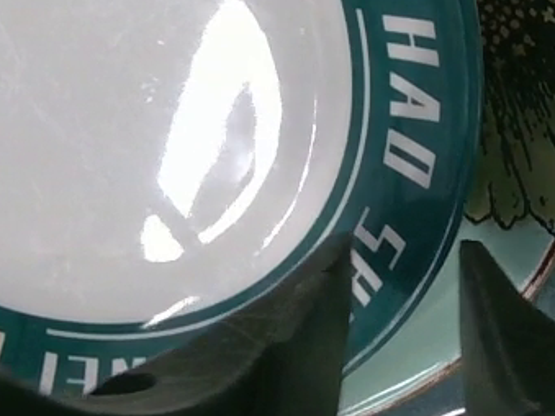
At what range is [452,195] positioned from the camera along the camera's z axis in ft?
0.401

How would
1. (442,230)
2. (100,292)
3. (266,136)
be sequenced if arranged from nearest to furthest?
(442,230) < (266,136) < (100,292)

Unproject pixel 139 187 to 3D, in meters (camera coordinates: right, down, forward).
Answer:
(-0.032, -0.005, 0.180)

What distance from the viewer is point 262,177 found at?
0.533ft

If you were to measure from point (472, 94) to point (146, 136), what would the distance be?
8.7cm

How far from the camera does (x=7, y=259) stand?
0.195 m

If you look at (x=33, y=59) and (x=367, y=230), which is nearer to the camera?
(x=367, y=230)

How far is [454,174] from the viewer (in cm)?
12.1

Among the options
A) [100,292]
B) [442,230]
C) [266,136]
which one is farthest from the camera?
[100,292]

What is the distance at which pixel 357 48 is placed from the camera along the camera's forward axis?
0.410 ft

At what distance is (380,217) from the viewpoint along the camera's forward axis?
13.6cm

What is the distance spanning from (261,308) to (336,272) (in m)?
0.024

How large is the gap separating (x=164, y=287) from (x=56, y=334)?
31mm

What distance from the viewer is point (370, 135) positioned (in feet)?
0.430

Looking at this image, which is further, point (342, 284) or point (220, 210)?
point (220, 210)

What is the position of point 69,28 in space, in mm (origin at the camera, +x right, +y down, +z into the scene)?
(-45, -40, 169)

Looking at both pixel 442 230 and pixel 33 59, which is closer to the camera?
pixel 442 230

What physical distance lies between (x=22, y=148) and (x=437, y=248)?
109 millimetres

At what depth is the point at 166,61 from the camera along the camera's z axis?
0.537ft

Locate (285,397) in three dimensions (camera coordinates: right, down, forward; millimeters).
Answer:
(1, 22, 85)

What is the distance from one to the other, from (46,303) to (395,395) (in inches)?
3.58

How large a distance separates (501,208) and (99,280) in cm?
10.3

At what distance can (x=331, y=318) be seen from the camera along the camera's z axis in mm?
118
